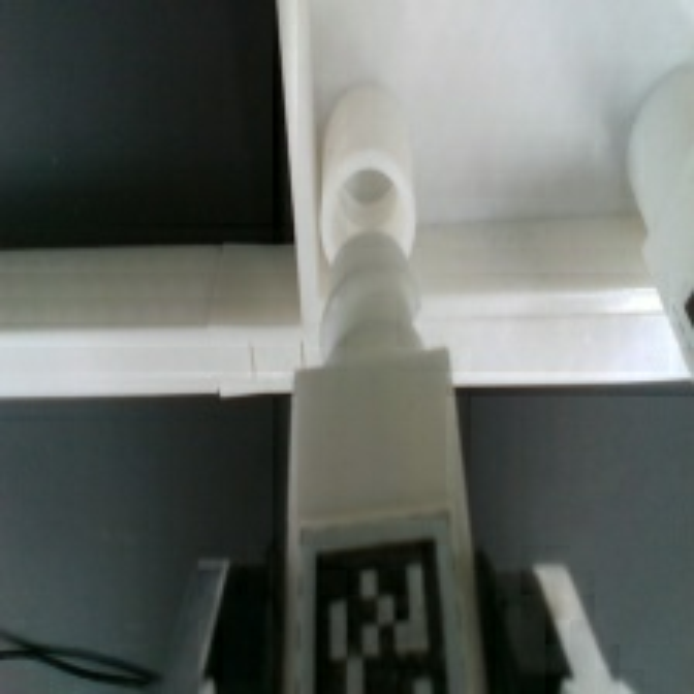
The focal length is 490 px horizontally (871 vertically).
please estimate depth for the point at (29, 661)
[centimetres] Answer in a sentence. It's roughly 34.1cm from the lens.
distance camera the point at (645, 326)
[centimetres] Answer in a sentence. It's about 18.7cm away.
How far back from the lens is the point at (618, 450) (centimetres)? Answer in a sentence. That's 25.8cm.
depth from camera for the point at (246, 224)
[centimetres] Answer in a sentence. That's 20.5cm.
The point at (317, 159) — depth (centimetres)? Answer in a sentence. It's 17.8cm away.
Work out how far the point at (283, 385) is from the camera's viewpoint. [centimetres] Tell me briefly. Maybe 20.0cm.
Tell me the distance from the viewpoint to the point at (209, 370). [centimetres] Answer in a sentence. The depth is 19.7cm.
